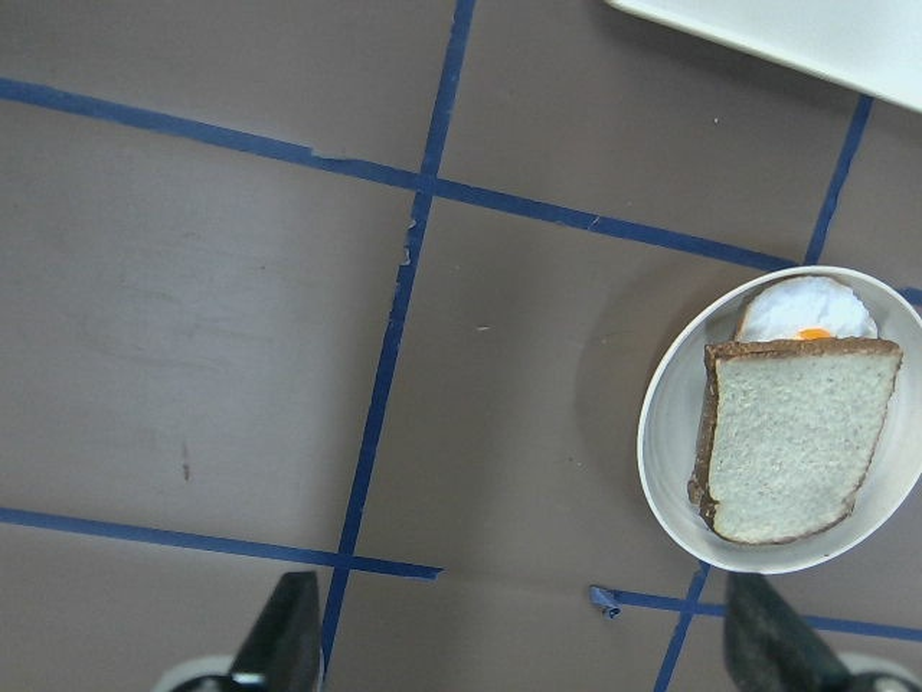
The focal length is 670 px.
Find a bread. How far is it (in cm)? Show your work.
Position in the image: (795, 410)
Edge pixels: (702, 427), (873, 449)
Apparent size = √((873 - 702)² + (449 - 427)²) = 172 px
Physical size ≈ 10.7 cm
Depth = focal length × physical size / apparent size = 670 × 10.7 / 172 = 41.7 cm
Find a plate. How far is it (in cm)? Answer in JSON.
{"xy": [670, 414], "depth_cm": 41.5}
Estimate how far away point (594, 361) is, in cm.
41.0
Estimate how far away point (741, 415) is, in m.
0.385
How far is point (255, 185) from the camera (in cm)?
35.9
